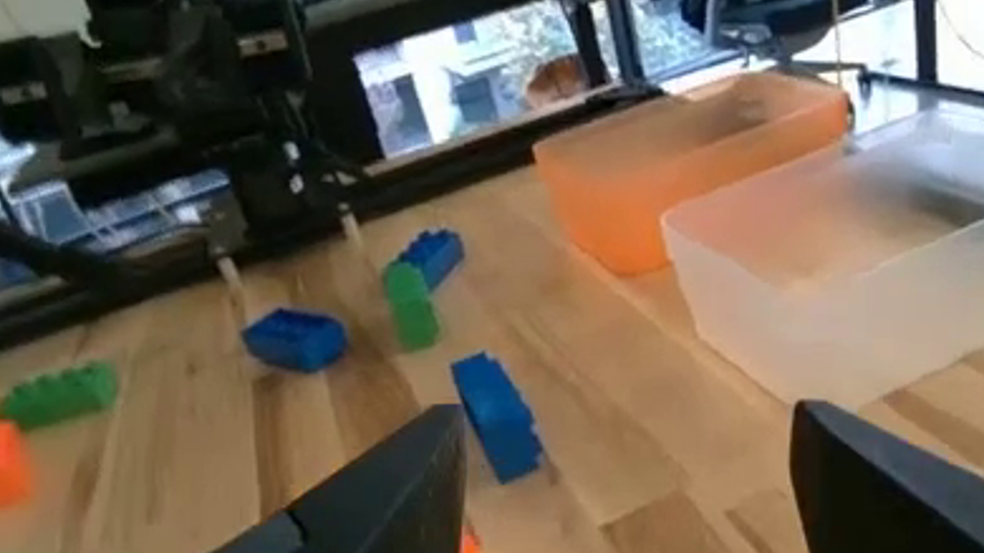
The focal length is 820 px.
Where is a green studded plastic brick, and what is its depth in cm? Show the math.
Position in the image: (76, 392)
Edge pixels: (0, 413), (116, 380)
Span in the image = √((116 − 0)² + (413 − 380)²) = 121 px
Physical span ≈ 7.3 cm
Depth = focal length × physical span ÷ span in the image = 820 × 7.3 ÷ 121 = 49.5 cm
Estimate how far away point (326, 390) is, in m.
0.473
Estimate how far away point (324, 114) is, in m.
1.071
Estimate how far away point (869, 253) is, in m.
0.459
